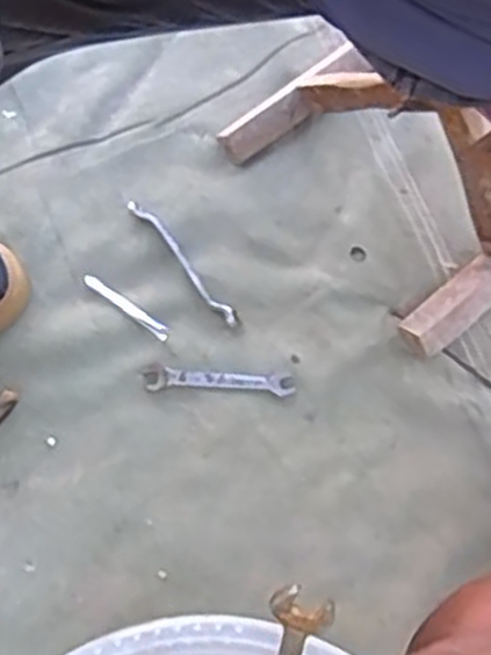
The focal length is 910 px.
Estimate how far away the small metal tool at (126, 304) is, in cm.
74.4
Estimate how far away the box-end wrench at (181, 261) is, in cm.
75.0
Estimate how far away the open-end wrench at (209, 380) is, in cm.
71.6
